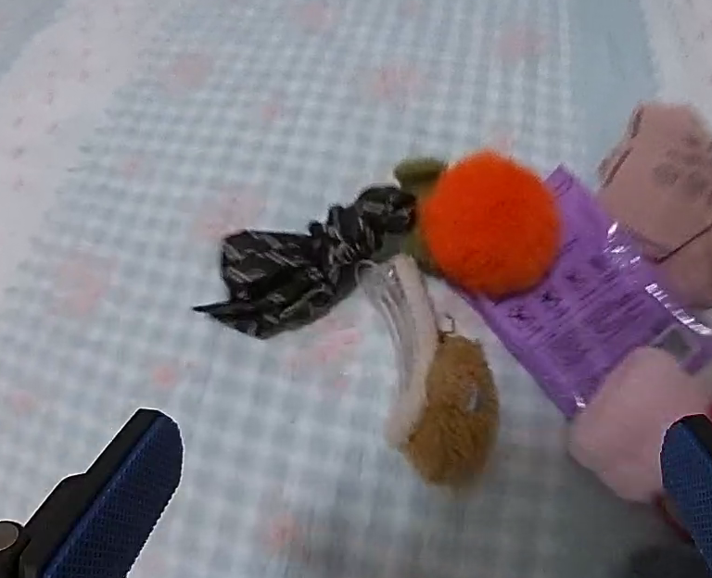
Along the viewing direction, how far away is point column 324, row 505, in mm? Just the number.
254

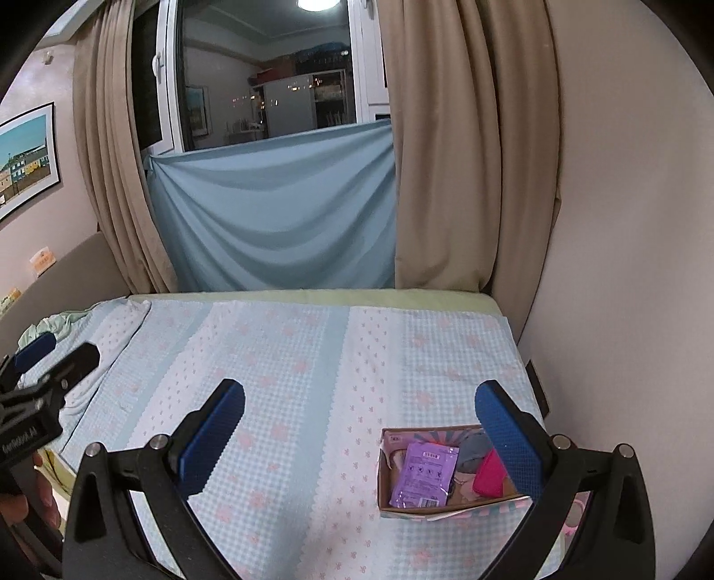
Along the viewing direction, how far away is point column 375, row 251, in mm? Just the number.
1157

